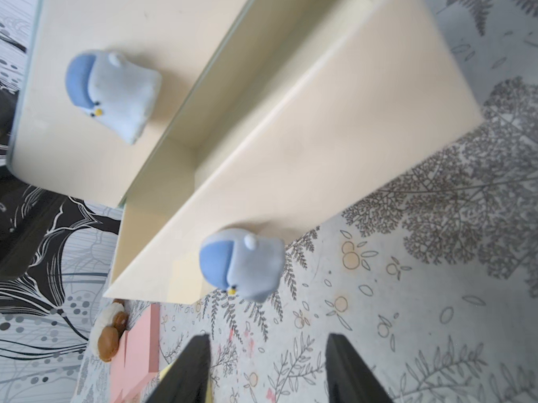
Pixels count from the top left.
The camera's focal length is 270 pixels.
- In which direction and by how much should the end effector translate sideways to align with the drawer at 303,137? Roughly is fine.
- right by 1 cm
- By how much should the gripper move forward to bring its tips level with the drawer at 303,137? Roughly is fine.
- 2 cm
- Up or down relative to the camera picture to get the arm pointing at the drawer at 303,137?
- up
